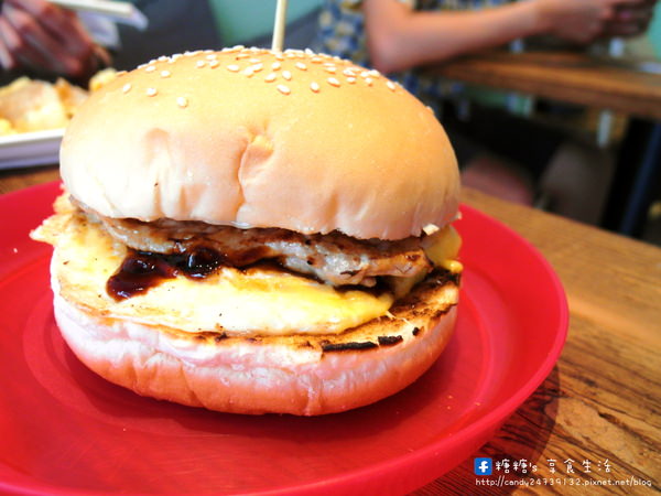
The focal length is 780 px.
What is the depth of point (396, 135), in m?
0.219
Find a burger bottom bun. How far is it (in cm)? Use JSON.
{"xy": [268, 358], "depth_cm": 20.1}
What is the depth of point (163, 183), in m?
0.207
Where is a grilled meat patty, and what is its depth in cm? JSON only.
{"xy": [278, 245], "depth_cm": 21.8}
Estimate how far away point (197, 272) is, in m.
0.215
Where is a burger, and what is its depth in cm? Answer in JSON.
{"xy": [257, 232], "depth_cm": 22.0}
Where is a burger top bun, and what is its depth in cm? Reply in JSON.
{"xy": [262, 144], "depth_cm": 20.7}
